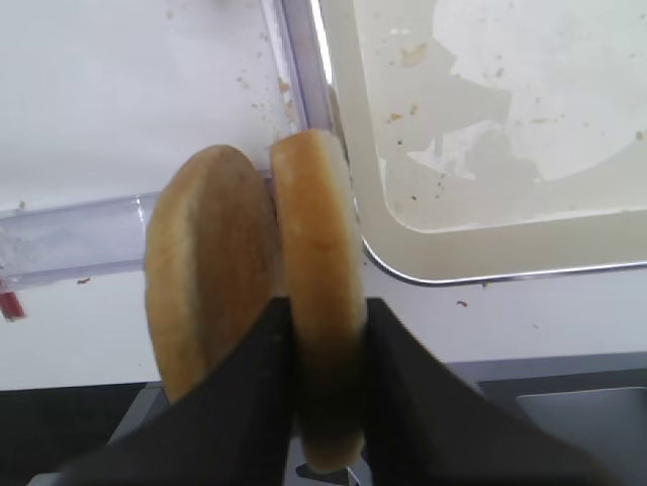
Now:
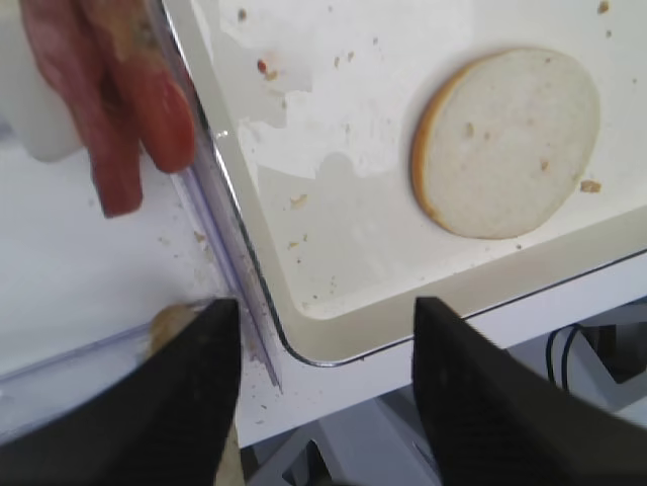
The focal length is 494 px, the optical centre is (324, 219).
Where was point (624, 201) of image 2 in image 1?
out of view
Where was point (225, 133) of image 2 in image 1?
out of view
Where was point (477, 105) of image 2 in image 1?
out of view
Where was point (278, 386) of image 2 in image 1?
hidden
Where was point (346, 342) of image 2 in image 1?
[442, 264]
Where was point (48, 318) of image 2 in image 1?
[117, 153]
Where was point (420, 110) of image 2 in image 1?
out of view
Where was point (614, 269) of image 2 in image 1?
out of view
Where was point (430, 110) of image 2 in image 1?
out of view
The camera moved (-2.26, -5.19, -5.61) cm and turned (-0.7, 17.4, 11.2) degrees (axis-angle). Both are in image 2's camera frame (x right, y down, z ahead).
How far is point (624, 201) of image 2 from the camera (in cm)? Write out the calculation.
Match in image 1: out of view, so can't triangulate
Depth ~ 28.2 cm
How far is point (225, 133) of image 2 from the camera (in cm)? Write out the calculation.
Match in image 1: out of view, so can't triangulate
Depth ~ 20.8 cm
